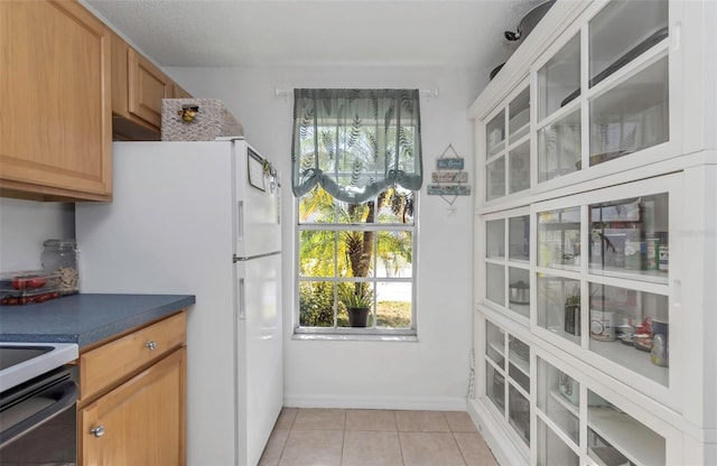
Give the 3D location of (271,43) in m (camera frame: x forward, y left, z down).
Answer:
(2.11, 0.53, -1.17)

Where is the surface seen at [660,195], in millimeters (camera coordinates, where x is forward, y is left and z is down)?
(945, -831, -103)

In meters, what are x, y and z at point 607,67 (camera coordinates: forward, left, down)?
(1.15, -0.84, -0.55)

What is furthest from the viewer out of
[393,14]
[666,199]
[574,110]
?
[393,14]

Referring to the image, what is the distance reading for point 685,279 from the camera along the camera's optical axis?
0.84 metres

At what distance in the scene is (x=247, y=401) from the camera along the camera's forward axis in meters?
1.60

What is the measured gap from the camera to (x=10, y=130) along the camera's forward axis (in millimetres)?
1127

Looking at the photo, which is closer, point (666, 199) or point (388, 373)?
point (666, 199)

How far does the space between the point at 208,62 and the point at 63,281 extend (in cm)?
163

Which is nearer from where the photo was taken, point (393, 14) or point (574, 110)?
point (574, 110)

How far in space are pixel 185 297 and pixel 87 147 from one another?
75 cm

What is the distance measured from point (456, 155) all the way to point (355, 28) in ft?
3.40

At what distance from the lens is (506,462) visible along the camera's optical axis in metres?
1.73

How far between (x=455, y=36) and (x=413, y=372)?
7.15 ft

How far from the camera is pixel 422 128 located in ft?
7.87

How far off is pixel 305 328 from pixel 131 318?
140cm

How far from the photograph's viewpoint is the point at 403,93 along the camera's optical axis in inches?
92.1

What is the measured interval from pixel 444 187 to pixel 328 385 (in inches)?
63.2

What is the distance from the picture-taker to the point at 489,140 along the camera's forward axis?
228cm

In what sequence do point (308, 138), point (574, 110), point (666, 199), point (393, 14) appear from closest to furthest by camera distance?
point (666, 199), point (574, 110), point (393, 14), point (308, 138)

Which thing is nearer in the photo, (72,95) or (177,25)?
(72,95)

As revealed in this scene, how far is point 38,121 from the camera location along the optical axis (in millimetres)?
1227

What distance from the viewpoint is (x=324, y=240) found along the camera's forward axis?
2.53 m
